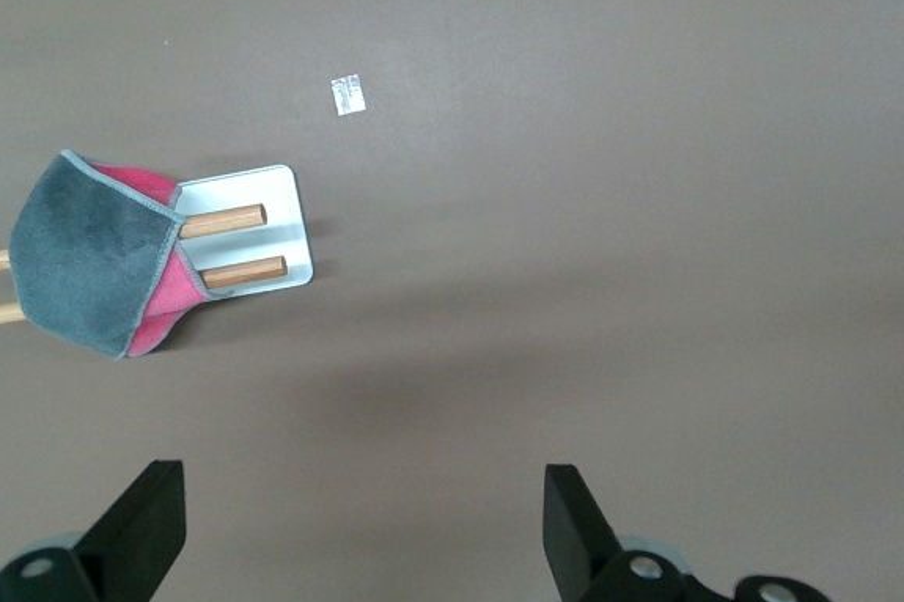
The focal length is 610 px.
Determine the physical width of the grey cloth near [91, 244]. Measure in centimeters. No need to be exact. 10
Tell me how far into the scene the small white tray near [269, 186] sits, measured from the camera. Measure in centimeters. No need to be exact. 53
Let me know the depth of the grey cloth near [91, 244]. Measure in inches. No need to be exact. 16
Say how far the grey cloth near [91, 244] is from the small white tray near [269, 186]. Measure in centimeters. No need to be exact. 16
